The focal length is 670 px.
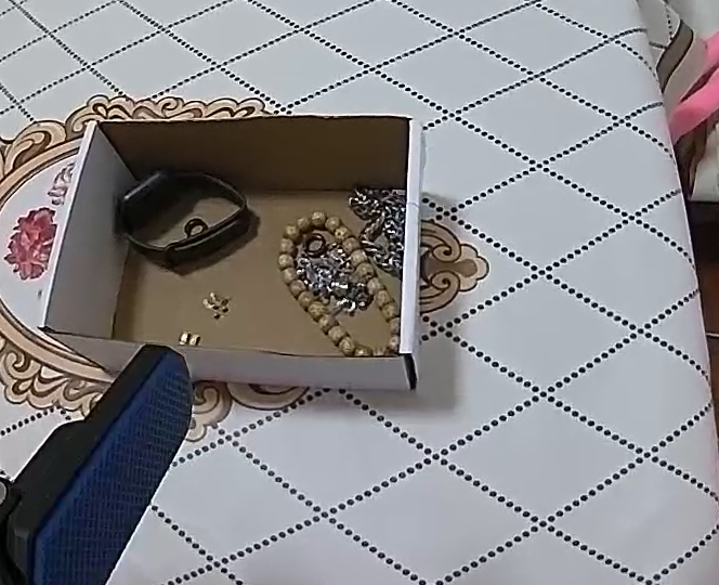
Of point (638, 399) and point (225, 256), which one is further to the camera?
point (225, 256)

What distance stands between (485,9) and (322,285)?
0.226m

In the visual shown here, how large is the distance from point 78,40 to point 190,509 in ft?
1.134

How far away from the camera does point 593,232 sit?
0.359m

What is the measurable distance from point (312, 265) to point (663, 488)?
0.219 metres

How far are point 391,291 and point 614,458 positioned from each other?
0.146 meters

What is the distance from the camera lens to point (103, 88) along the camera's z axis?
1.426 feet

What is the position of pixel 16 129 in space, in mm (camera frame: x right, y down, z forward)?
(-254, -104, 432)

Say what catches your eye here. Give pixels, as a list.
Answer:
- silver chain (379,217)
- black watch-like band (184,222)

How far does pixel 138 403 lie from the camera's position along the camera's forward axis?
99mm

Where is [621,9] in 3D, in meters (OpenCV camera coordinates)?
(0.182, -0.196, 0.412)

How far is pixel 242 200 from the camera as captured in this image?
0.369m

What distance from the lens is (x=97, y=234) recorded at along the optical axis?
347 mm

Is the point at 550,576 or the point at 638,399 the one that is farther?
the point at 638,399

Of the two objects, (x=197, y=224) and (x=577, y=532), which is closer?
(x=577, y=532)

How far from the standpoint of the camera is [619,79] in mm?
391

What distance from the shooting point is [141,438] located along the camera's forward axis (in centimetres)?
9.9

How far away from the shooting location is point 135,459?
0.320 ft
